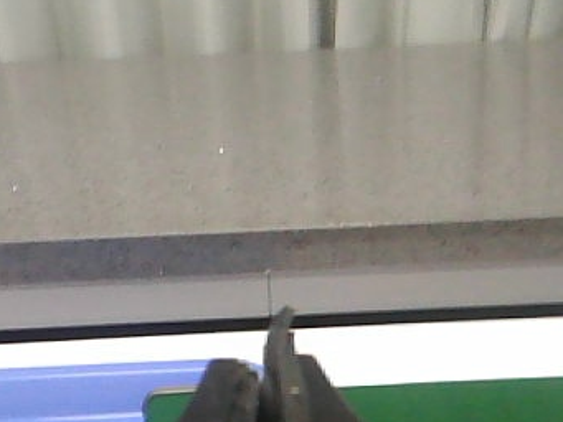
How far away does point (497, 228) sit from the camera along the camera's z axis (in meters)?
0.629

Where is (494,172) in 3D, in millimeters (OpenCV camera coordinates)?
(185, -34, 713)

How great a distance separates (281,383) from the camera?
0.102 meters

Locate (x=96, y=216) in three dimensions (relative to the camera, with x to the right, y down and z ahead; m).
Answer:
(-0.148, 0.005, 0.645)

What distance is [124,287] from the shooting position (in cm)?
63.6

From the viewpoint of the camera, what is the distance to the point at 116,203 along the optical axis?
0.668m

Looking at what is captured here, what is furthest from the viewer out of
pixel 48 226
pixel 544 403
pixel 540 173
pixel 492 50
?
pixel 492 50

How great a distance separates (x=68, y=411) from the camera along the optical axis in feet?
1.833

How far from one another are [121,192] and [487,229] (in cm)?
30.4

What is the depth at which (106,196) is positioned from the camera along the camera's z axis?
0.684m

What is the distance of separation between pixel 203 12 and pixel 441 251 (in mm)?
623

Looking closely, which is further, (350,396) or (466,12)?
(466,12)

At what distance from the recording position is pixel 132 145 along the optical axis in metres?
0.801

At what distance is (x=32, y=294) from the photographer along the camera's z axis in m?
0.633

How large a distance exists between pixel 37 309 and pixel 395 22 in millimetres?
729

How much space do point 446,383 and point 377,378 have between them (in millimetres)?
125

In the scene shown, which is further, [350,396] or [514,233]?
[514,233]

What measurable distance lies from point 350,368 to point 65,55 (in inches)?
28.98

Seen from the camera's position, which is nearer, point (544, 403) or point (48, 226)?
point (544, 403)

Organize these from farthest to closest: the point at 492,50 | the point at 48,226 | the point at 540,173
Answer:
the point at 492,50 > the point at 540,173 > the point at 48,226

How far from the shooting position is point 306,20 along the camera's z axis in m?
1.142

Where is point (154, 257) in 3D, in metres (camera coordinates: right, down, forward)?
(-0.098, 0.036, 0.624)

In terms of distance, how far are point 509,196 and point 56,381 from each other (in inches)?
14.86
